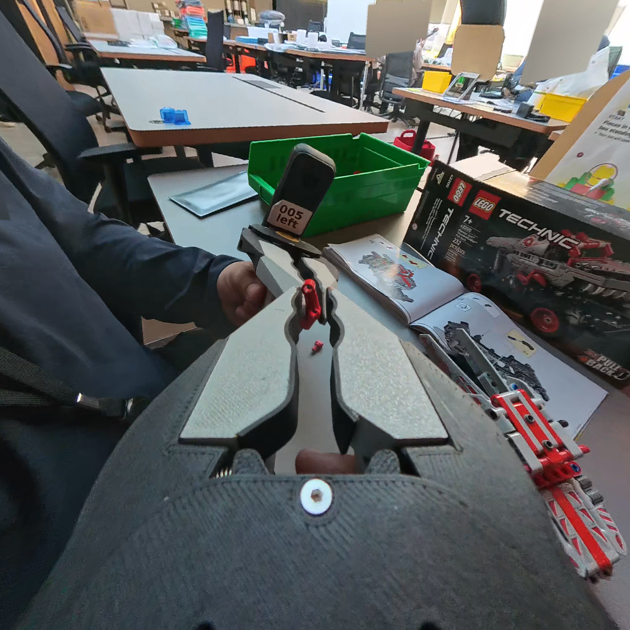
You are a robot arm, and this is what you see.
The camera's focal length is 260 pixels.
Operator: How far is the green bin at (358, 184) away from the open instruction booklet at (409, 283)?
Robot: 7.7 in.
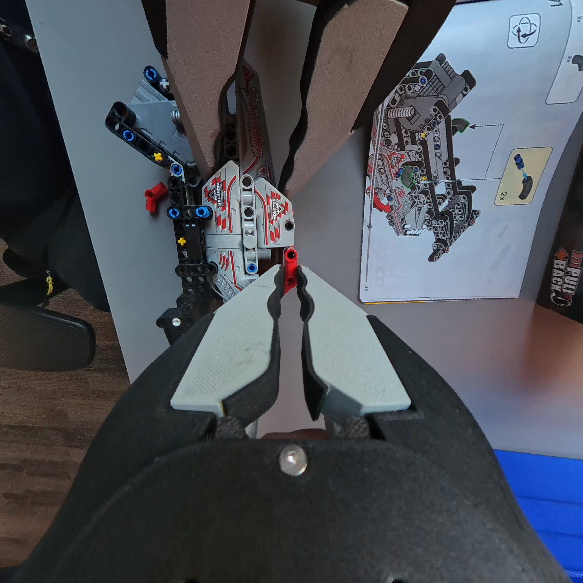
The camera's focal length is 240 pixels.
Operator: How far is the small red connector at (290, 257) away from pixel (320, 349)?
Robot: 3.1 in.
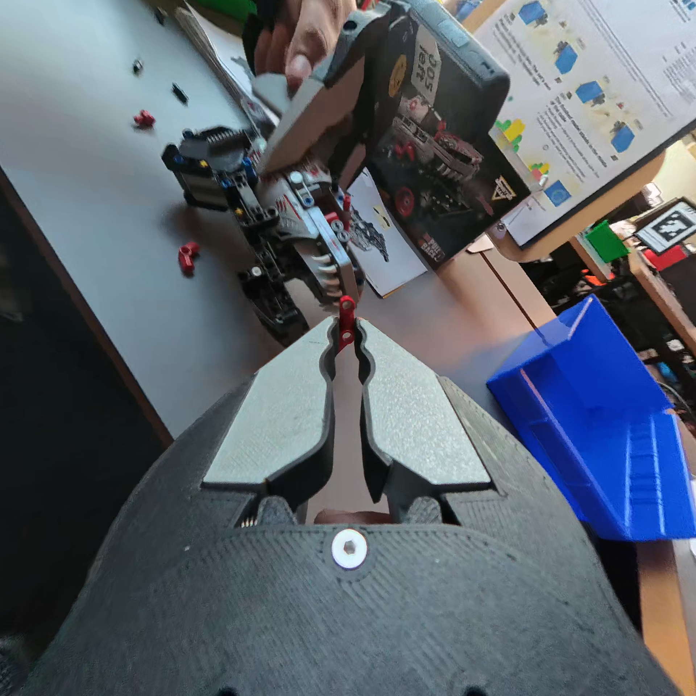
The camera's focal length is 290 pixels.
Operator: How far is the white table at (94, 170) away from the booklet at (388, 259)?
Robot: 10.9 in.
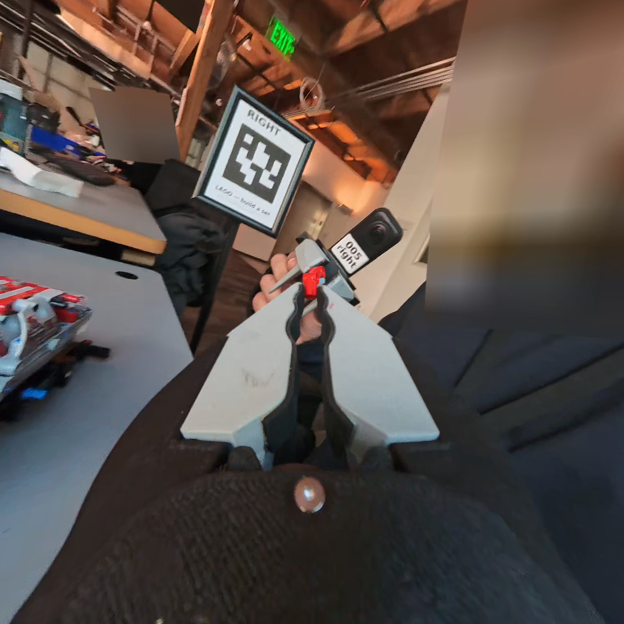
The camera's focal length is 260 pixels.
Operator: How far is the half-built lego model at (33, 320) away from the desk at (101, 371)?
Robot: 4.9 in.
